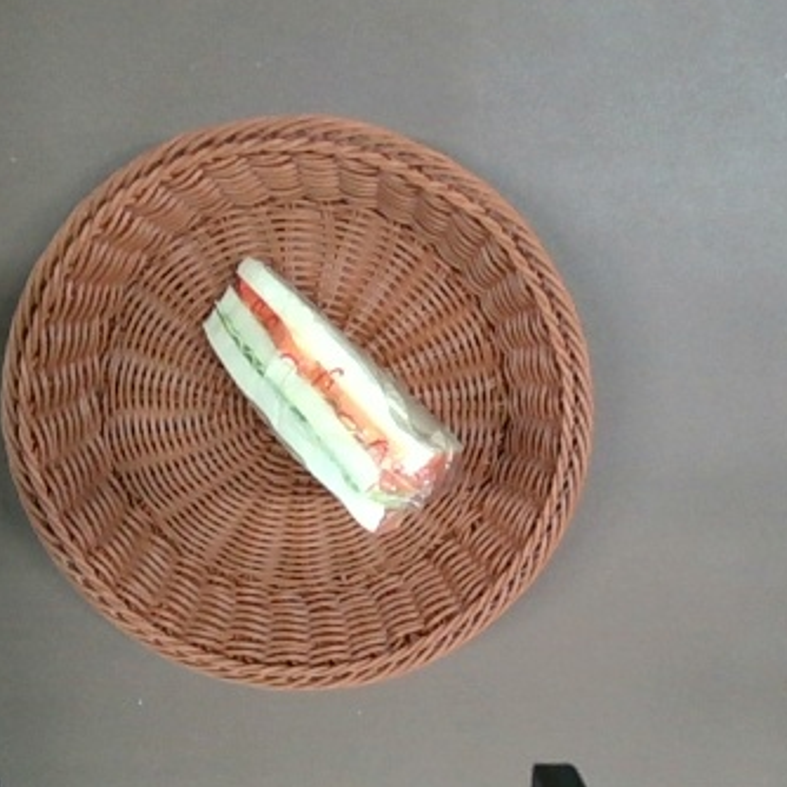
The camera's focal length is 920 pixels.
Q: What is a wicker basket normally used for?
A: Holding or carrying items
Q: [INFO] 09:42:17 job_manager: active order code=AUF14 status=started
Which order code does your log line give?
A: The order code in the log is AUF14.
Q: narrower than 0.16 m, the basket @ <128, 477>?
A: No
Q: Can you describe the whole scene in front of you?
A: I'm looking down at a round, brown wicker basket on a plain grey surface. Inside it lies a single sandwich in clear wrapping, with white bread and layers of red and green filling. A small part of something black shows at the bottom edge of the view.
